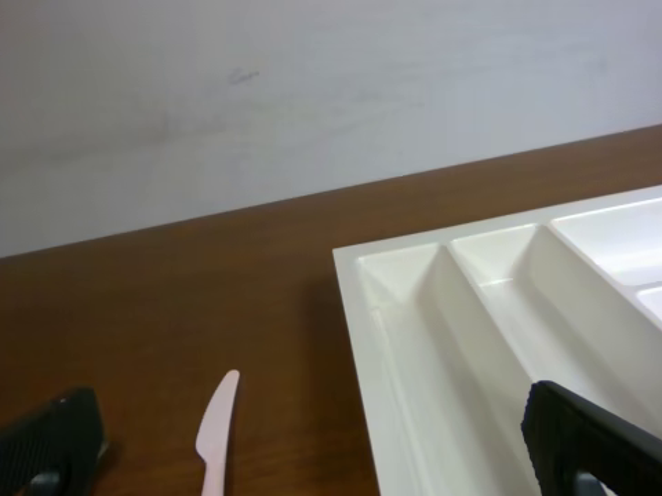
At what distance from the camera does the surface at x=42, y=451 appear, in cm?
7.3

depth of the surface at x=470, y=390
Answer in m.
0.301

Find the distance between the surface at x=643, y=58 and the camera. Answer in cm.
58.7

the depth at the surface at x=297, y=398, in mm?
318

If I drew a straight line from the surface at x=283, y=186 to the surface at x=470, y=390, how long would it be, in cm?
39.7

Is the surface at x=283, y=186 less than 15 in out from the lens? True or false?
false

